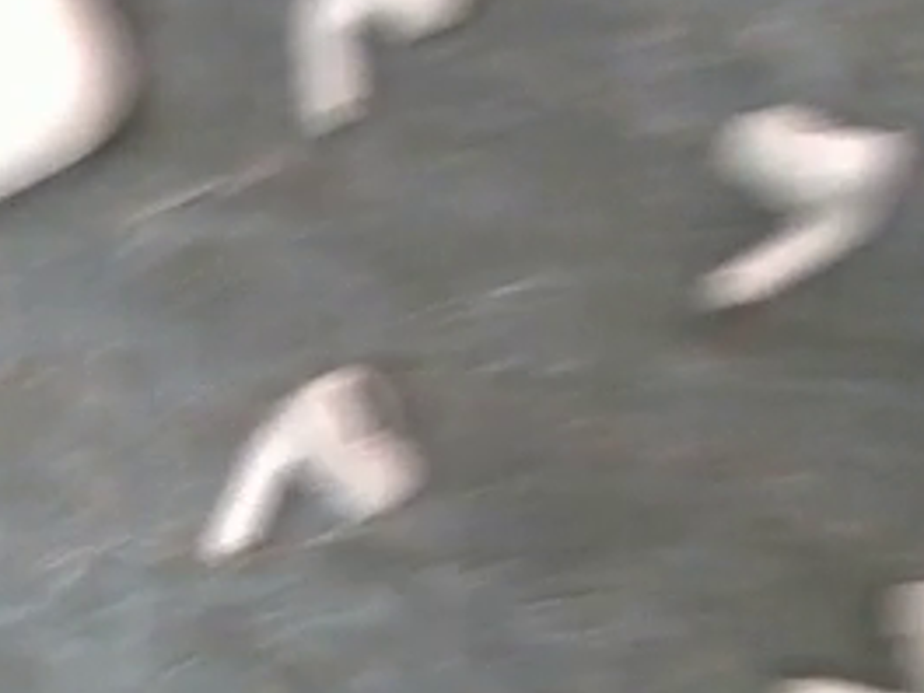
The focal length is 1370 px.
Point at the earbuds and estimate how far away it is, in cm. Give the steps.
Location: (309, 456)
Edges: (223, 493), (406, 424)
Size in the image = √((406 − 223)² + (493 − 424)²) = 196 px
True size ≈ 3.0 cm
Distance = focal length × true size / size in the image = 1370 × 3.0 / 196 = 21.0 cm
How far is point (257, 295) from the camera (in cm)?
21.6
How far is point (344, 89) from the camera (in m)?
0.215
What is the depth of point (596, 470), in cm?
20.6
